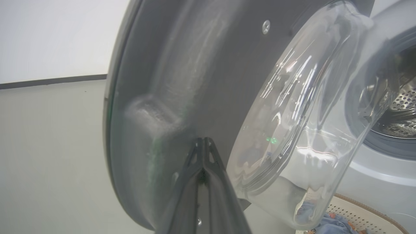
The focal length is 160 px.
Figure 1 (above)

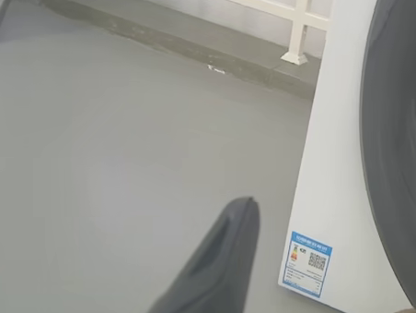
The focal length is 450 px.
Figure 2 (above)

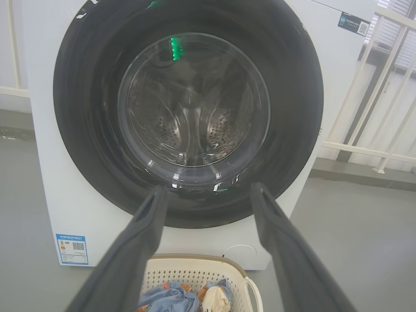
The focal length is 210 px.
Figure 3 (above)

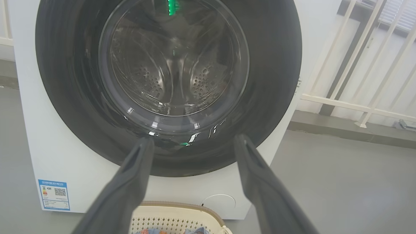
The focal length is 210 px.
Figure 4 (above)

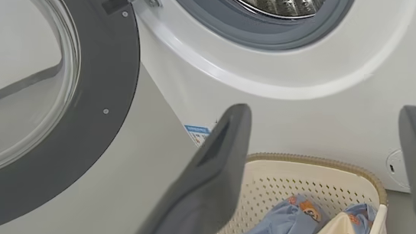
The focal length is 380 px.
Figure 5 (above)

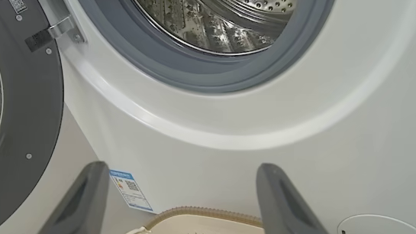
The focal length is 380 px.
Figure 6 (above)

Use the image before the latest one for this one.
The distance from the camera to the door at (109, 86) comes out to 62.2 centimetres.
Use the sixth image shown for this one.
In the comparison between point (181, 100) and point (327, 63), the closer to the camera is point (327, 63).
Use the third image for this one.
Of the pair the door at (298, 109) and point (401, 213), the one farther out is point (401, 213).
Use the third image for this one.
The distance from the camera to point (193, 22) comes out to 34.8 centimetres.
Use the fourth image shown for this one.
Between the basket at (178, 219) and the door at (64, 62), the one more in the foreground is the door.
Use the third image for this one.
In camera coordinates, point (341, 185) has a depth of 142.5 centimetres.
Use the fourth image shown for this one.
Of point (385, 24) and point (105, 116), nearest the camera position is point (105, 116).
